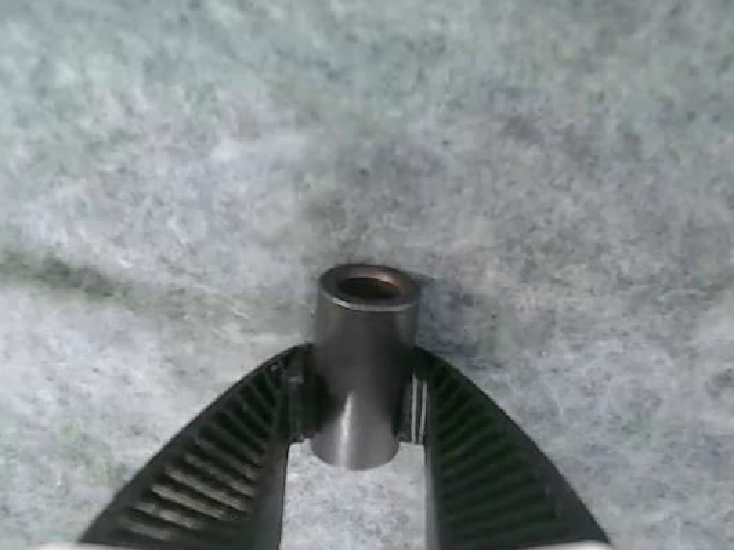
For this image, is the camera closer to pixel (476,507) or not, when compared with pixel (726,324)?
yes
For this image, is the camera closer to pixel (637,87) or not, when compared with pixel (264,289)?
yes
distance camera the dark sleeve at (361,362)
10.7 centimeters
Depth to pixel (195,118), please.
10.3 centimeters
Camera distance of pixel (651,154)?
10.2 centimeters
